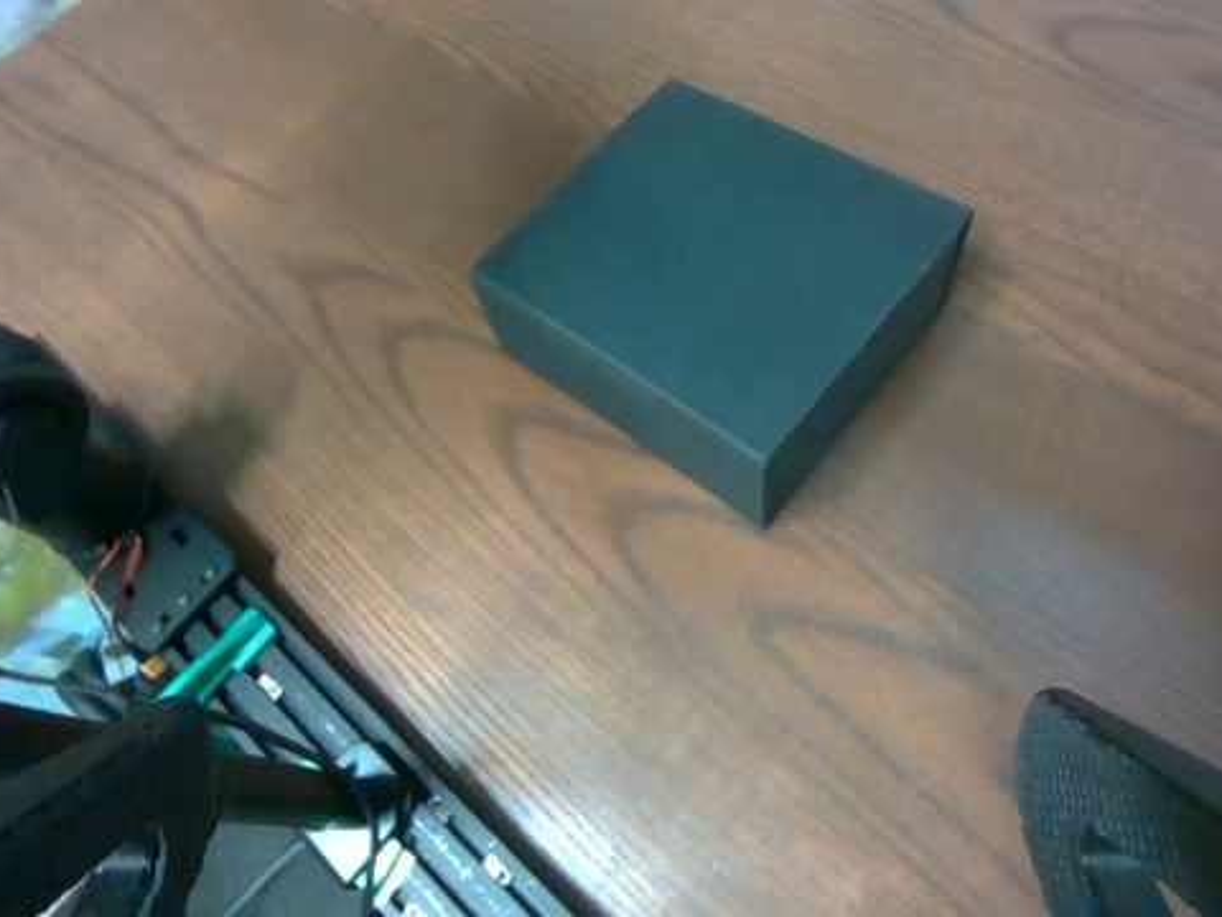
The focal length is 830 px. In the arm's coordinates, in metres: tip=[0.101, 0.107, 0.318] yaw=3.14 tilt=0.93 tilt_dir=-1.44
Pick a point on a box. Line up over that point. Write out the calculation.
Box: at (716, 284)
Spot straight below the gripper: (733, 857)
Error right in the image ~ 0.014 m, ignoring height (the point only appears left of the landing spot because of the viewpoint)
Error up in the image ~ 0.264 m
Image right, in the arm's axes = (cos(yaw), sin(yaw)) = (cos(3.14), sin(3.14)) = (-1.000, 0.002)
Image up, in the arm's axes = (-sin(yaw), cos(yaw)) = (-0.002, -1.000)
Move = error right * image right + error up * image up = 0.014 * (-1.000, 0.002) + 0.264 * (-0.002, -1.000) = (-0.015, -0.264) m
Target = tip + move = (0.101, 0.107) + (-0.015, -0.264) = (0.086, -0.157) m
Distance to move = sqrt((-0.015)**2 + (-0.264)**2) = 0.264 m
Lined up to begin with (within 0.02 m)? 0.264 >= 0.02, so no
